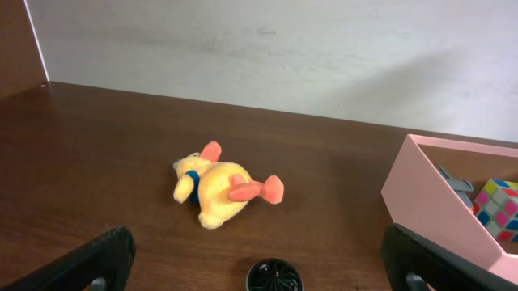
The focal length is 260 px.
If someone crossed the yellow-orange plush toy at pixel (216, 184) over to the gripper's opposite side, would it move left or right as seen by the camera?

right

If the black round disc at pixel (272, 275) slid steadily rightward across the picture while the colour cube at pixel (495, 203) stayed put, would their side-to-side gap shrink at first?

yes

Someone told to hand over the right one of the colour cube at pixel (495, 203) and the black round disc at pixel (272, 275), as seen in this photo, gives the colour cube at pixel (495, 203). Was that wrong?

no

